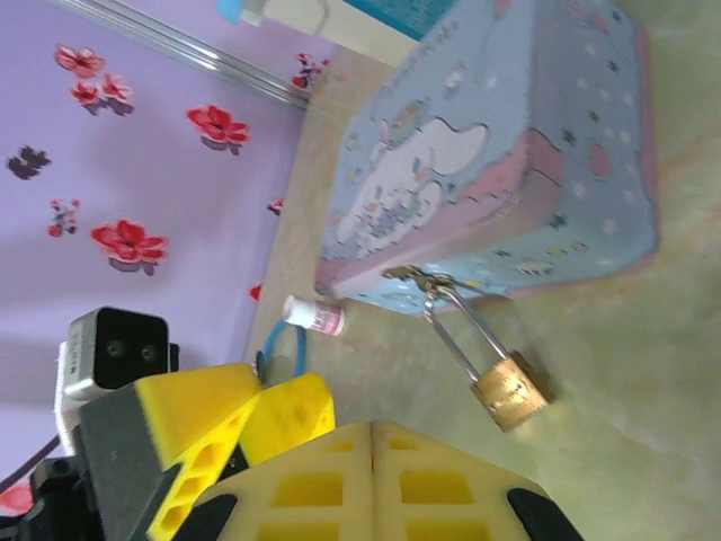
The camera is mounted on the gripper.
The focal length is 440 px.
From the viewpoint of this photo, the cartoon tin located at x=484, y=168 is 15.5cm away.
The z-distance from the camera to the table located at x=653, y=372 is 15.7cm.
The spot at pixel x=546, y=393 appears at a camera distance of 18.8cm.
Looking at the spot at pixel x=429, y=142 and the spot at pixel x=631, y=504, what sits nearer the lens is the spot at pixel x=631, y=504.
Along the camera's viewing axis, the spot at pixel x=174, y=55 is 81.2cm out.
